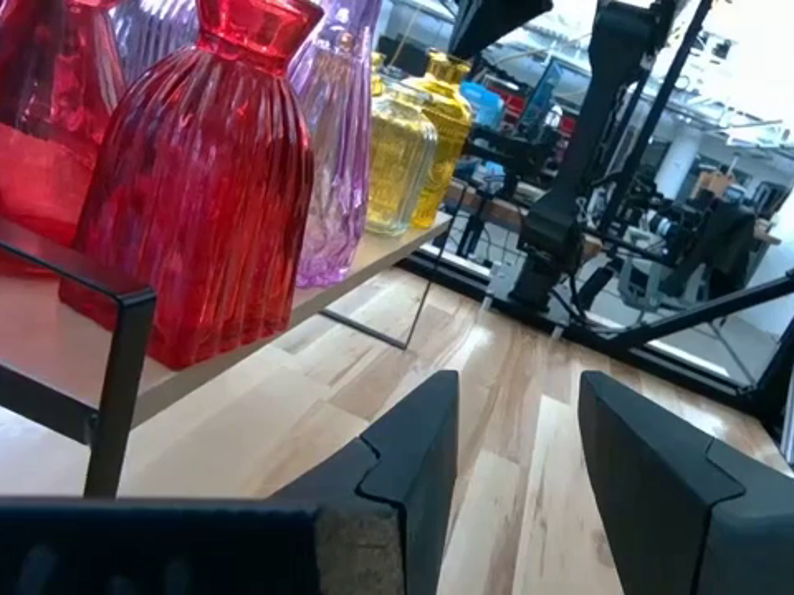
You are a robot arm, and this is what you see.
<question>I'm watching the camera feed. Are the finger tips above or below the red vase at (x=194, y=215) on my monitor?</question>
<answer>below</answer>
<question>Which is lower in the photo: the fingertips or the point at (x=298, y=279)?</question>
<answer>the fingertips</answer>
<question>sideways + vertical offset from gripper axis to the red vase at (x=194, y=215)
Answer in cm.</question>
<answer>9.2 cm left, then 2.6 cm up</answer>
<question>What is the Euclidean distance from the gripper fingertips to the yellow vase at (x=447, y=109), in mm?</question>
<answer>324 mm</answer>
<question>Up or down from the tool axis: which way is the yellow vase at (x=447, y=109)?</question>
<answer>up</answer>
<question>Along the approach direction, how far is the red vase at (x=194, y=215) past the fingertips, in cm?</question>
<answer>5.6 cm</answer>
